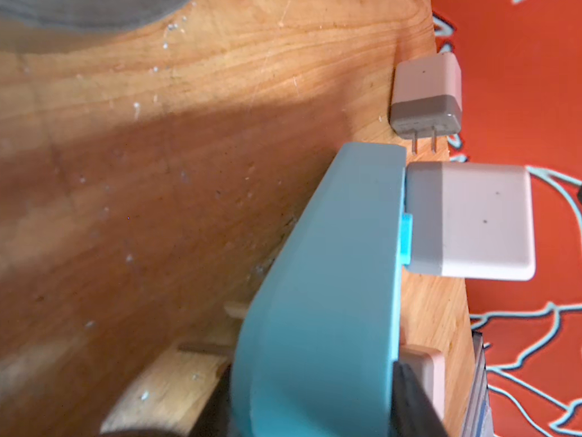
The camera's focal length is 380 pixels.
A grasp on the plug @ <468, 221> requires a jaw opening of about 5 centimetres.
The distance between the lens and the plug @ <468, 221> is 16 centimetres.
